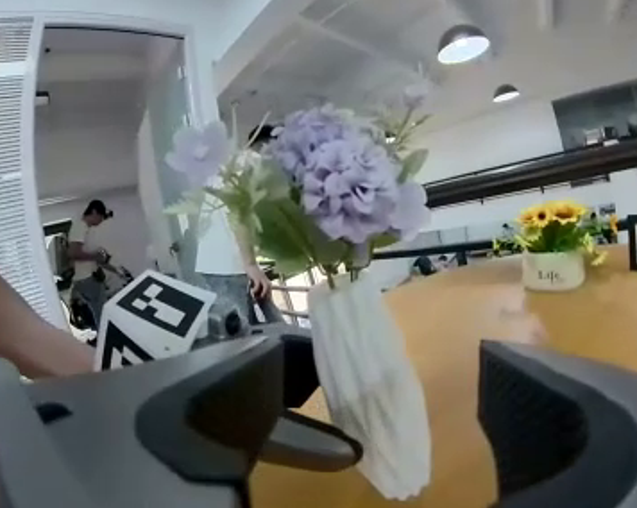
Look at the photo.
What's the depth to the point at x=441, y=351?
37.8 centimetres or so.

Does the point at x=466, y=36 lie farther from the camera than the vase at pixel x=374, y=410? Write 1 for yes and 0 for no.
1

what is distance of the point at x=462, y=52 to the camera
About 166.3 centimetres.

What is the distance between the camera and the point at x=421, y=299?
Roughly 58.1 centimetres from the viewpoint.

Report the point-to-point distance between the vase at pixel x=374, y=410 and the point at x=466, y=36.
Roughly 246.0 centimetres.

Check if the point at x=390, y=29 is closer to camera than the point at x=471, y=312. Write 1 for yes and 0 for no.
0

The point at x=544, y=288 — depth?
About 38.7 centimetres.

